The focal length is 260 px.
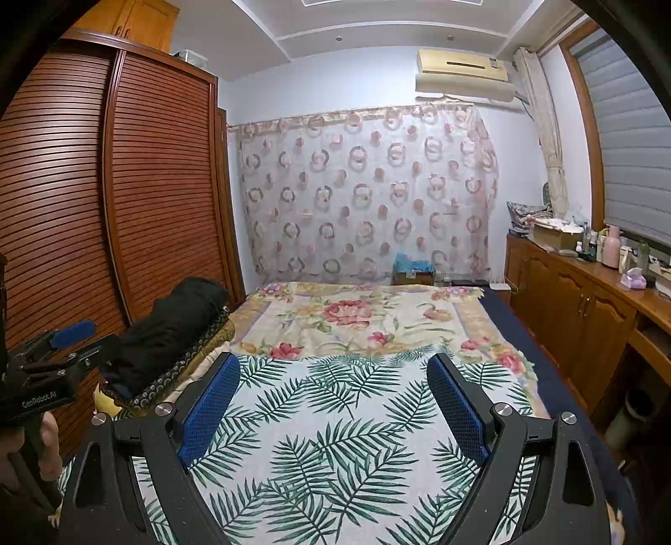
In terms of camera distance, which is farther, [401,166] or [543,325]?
[401,166]

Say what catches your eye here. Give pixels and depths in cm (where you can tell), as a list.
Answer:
- wooden cabinet (587, 302)
- patterned curtain (365, 197): 206.7 cm

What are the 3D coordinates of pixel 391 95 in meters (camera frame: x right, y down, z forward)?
(0.462, -1.569, 1.706)

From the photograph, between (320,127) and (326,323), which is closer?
(326,323)

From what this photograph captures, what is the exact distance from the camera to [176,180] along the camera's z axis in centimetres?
94.5

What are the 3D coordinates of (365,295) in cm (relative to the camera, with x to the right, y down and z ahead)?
(18.2, 2.2, 152.2)

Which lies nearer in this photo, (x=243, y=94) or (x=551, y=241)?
(x=551, y=241)

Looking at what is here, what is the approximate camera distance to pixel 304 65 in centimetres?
169.6

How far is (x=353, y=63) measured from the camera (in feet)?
5.364

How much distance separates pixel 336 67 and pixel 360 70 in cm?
20.1

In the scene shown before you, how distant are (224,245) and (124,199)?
714 millimetres

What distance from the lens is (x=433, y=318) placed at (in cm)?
119.7

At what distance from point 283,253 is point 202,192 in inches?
48.87

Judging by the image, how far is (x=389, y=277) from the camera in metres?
2.240

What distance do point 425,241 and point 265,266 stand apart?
56.11 inches

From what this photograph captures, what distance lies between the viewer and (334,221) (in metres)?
2.174

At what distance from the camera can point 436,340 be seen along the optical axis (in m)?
1.023

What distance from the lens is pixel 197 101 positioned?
96.2 centimetres
